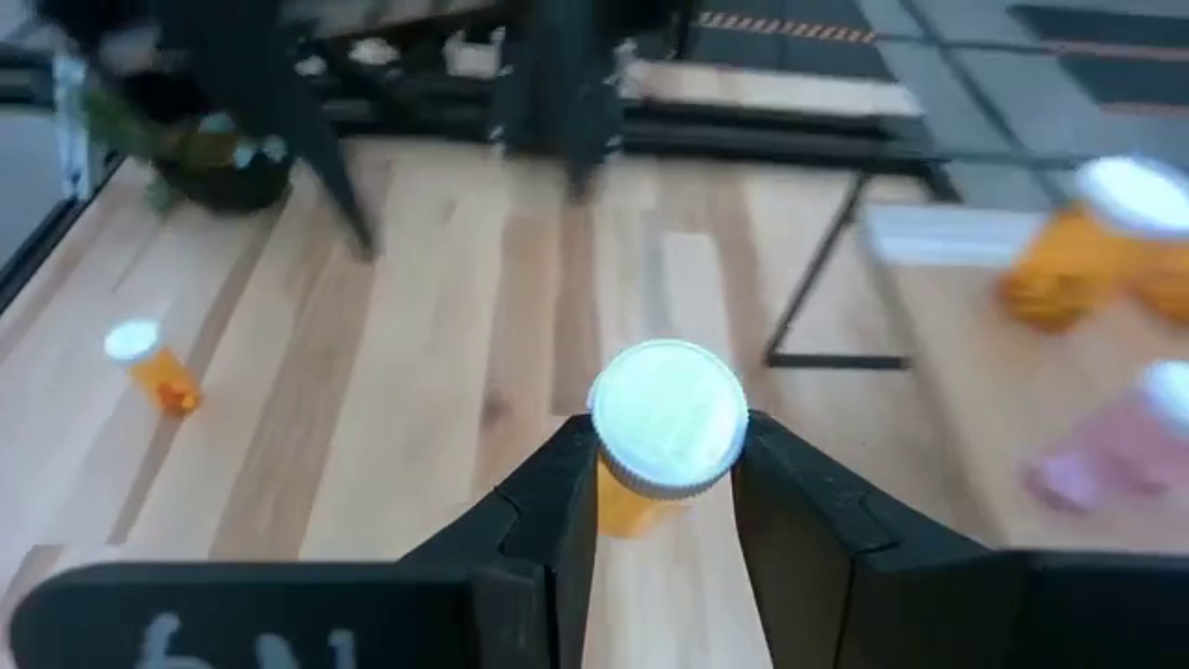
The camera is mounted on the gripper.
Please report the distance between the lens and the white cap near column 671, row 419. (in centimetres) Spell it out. ten centimetres
